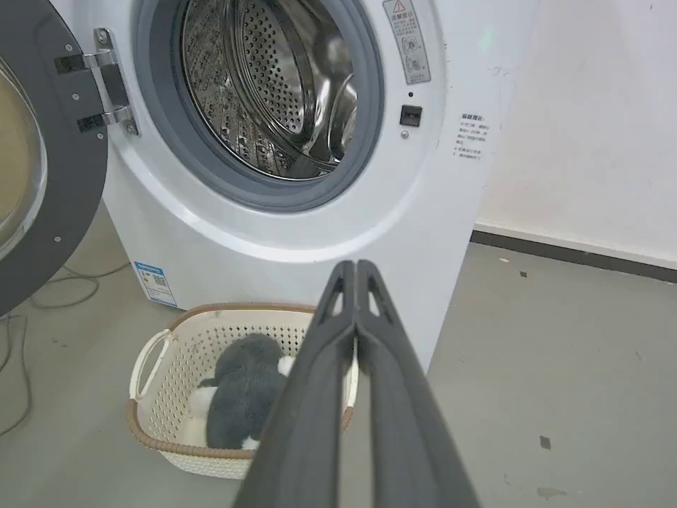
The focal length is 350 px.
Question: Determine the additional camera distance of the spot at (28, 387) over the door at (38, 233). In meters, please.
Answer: 0.189 m.

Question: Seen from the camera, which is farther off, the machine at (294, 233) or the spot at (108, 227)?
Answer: The spot at (108, 227).

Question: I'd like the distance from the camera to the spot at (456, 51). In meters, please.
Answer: 0.324 m.

